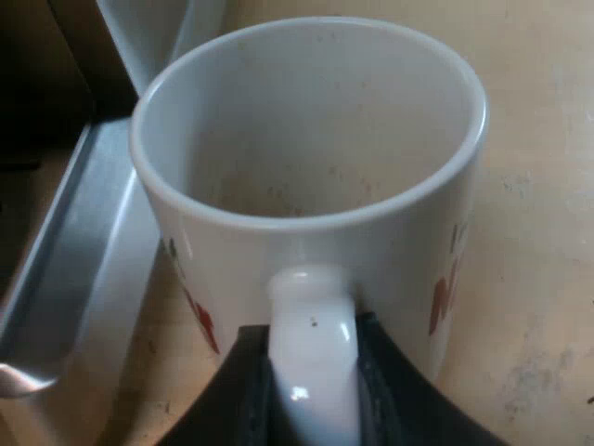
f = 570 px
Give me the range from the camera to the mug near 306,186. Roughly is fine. Roughly 0.18 m.
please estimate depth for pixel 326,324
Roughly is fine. The depth is 0.10 m.
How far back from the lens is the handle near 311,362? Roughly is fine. Roughly 0.09 m.
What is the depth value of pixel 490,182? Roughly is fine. Its depth is about 0.27 m.
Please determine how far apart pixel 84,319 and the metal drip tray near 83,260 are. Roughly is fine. About 0.02 m.
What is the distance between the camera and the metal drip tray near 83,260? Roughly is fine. Somewhere near 0.20 m.
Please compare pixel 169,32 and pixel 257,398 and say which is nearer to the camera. I'd say pixel 257,398.
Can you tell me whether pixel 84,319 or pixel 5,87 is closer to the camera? Closer: pixel 84,319
